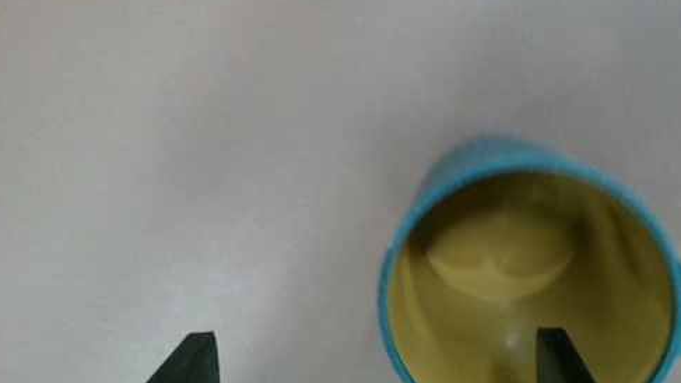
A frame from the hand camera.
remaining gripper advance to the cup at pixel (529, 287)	2.6 in
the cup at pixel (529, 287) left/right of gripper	right
